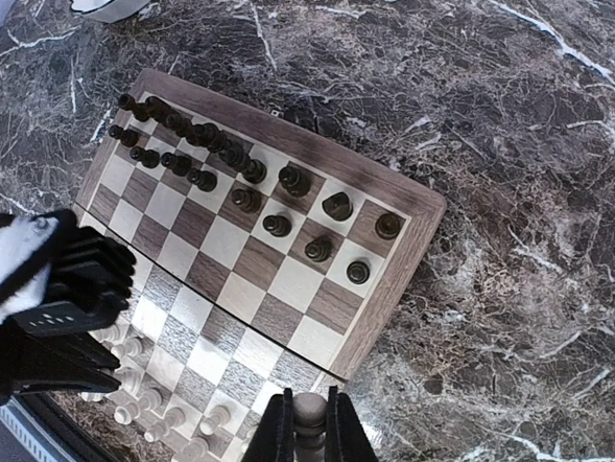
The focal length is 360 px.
Prompt: How far away does pixel (73, 65) sit from the point where this was shot? In inches, please.
Response: about 13.4 in

Prompt: I need the actual distance from pixel (73, 65) to pixel (303, 164), not the on-screen one. In inches, please.
Response: about 13.2 in

Prompt: What distance separates pixel (284, 106) from the camera? In inches, please.
Response: about 11.1 in

Prompt: Is pixel (141, 376) less than 30 in out from the lens?
Response: yes

Prompt: distance pixel (284, 106) and pixel (102, 231)
In inches, please.
Response: about 7.5 in

Prompt: camera to pixel (385, 7) distance pls
In inches, please.
Response: about 10.7 in

Prompt: Distance of pixel (303, 164) from the lens? In inches, please.
Response: about 9.9 in

